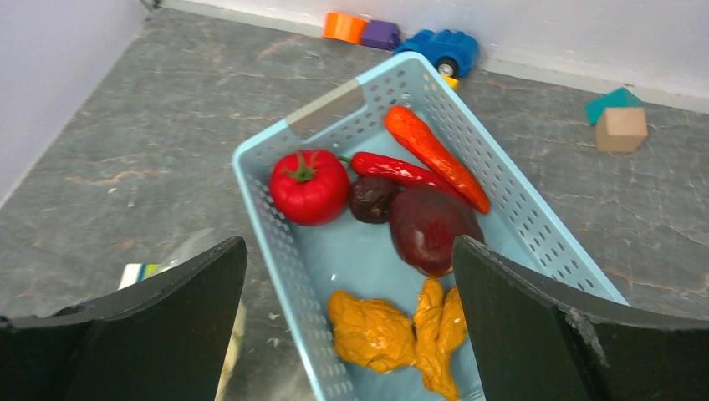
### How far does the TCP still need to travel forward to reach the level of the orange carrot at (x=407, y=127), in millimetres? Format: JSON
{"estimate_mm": 210}

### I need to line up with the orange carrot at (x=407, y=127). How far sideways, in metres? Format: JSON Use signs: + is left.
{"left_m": -0.057}

